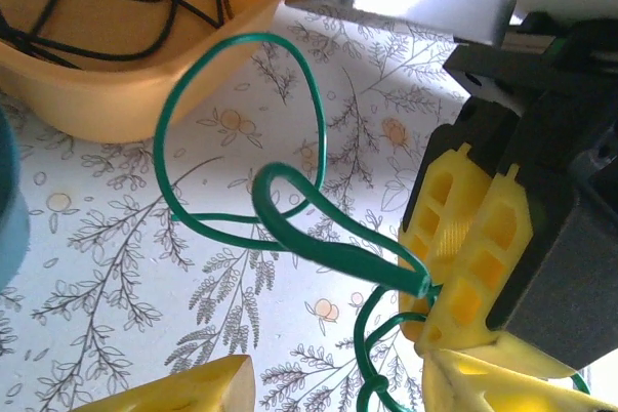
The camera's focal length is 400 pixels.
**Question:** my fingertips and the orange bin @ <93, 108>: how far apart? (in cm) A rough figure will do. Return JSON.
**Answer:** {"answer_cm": 13}

